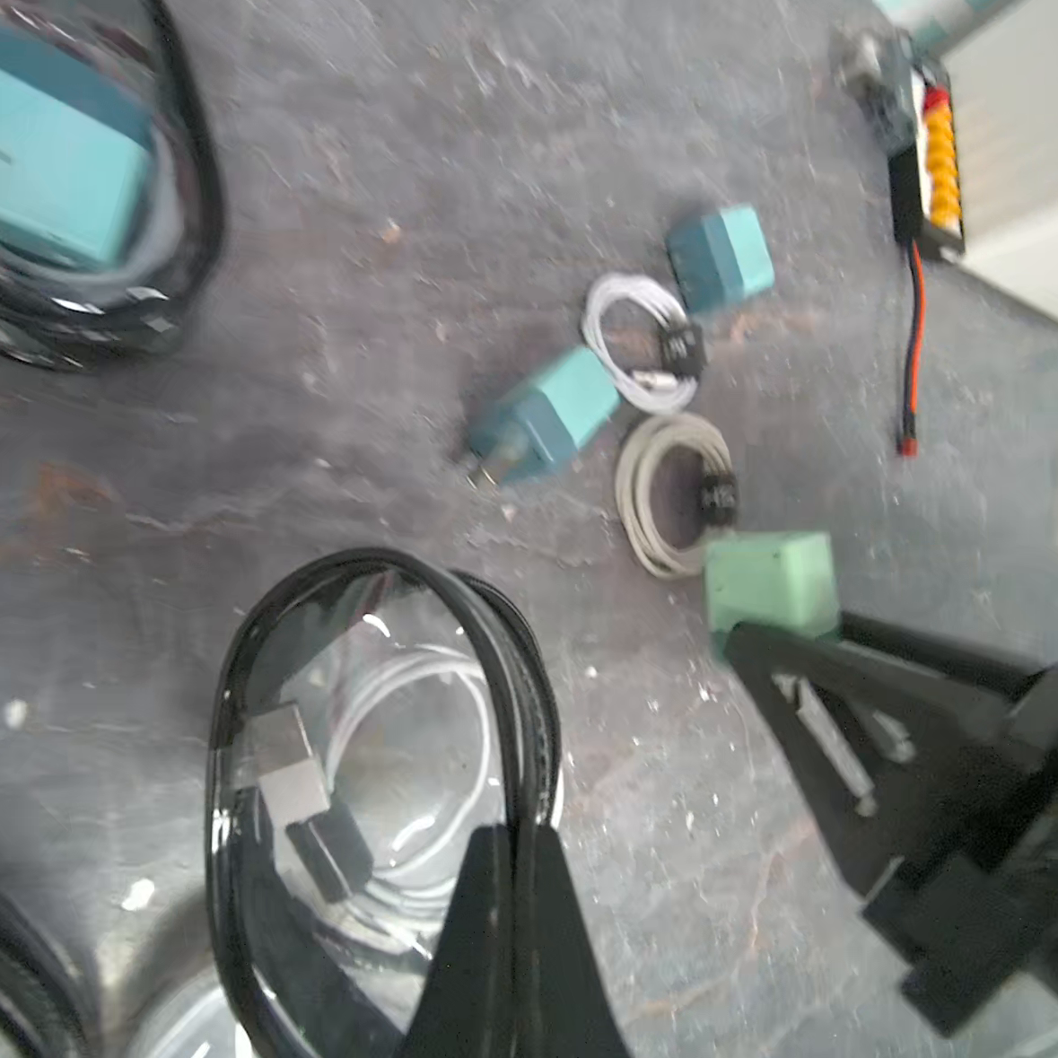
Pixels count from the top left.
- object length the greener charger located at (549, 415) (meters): 0.064
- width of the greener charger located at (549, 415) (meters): 0.031
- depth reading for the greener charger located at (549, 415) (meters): 0.214
